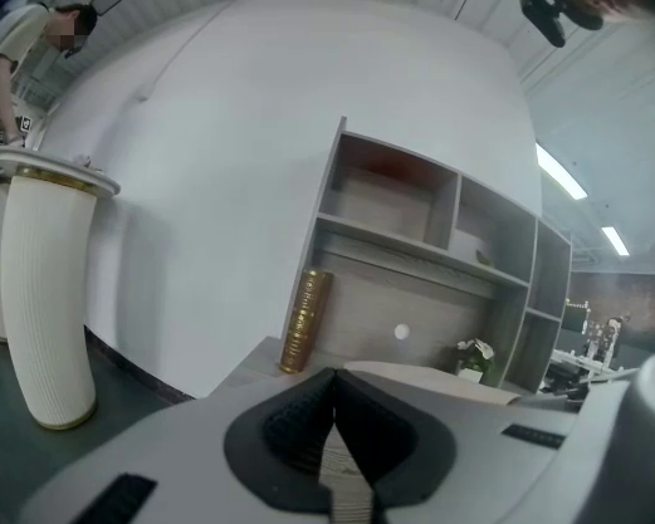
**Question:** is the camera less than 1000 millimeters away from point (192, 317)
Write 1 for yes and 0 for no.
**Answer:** 1

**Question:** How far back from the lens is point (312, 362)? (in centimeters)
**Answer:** 42.4 centimeters

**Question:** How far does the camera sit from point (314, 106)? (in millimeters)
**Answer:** 556 millimeters

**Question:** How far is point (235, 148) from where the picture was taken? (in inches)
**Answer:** 21.7 inches

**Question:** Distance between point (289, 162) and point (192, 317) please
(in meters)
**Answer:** 0.573 meters

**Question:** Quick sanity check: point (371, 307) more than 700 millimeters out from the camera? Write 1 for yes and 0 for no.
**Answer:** 0

